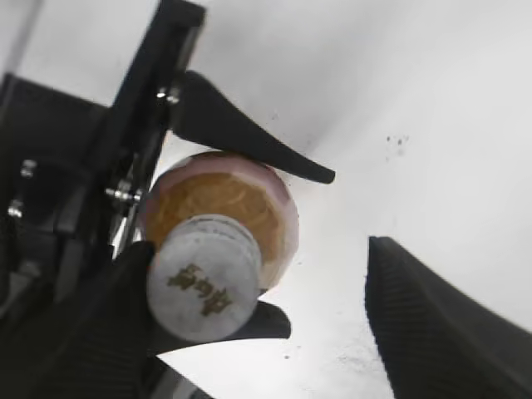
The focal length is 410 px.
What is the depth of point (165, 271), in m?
0.10
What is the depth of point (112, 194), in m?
0.12
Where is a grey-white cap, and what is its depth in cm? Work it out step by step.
Position in the image: (204, 293)
Opposite edges: (198, 342), (209, 214)
Span in the image = √((209 − 198)² + (342 − 214)²) = 128 px
True span ≈ 3.1 cm
Depth = focal length × true span ÷ span in the image = 410 × 3.1 ÷ 128 = 9.9 cm
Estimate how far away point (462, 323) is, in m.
0.08
